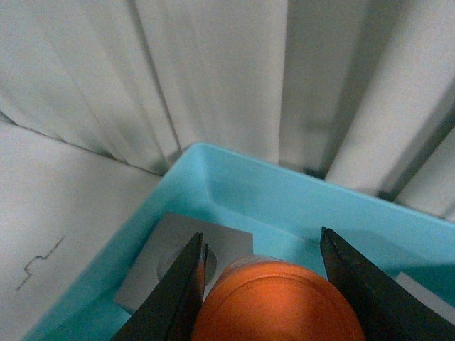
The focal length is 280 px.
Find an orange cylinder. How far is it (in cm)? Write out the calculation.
Location: (264, 298)
Endpoints: (206, 298), (344, 298)
Apparent size = 344 - 206 = 138 px
Real size: about 3.6 cm
Distance = focal length * real size / apparent size = 280 * 3.6 / 138 = 7.3 cm
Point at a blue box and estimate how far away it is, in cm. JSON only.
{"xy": [217, 185], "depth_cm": 34.4}
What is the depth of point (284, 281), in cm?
7.1
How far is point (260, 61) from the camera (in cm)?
20.6
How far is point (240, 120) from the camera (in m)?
0.27
